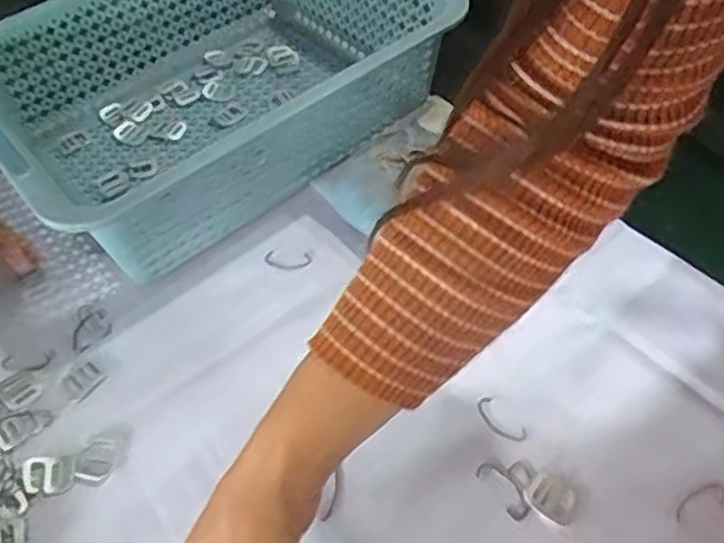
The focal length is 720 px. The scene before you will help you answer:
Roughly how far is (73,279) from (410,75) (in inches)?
13.21

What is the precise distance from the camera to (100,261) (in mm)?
596

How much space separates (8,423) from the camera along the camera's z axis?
1.639 ft

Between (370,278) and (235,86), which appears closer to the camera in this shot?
(370,278)

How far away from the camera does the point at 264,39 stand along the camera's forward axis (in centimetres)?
78.5

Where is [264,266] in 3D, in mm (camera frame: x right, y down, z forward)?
(-80, -4, 584)

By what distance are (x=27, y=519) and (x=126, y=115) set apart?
40.2 cm

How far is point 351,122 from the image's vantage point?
0.611 meters

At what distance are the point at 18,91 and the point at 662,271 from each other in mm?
584

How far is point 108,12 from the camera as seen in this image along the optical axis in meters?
0.678

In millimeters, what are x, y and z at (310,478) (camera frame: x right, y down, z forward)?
(-24, 95, 334)

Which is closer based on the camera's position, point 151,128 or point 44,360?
point 44,360

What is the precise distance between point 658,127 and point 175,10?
0.568 metres

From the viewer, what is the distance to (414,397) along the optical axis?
13.64 inches

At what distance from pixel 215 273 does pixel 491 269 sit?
307 mm

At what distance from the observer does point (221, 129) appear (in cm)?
68.9

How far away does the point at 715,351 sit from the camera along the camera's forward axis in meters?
0.504

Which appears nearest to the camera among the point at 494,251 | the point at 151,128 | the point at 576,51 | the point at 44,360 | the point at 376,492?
the point at 576,51

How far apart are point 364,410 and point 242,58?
0.525 m

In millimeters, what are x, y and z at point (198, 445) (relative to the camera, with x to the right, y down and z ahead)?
(-112, 118, 493)

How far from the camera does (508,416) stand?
1.600 feet

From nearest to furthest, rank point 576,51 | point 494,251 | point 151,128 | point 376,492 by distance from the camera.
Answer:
point 576,51
point 494,251
point 376,492
point 151,128

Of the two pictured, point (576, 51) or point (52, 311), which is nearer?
point (576, 51)
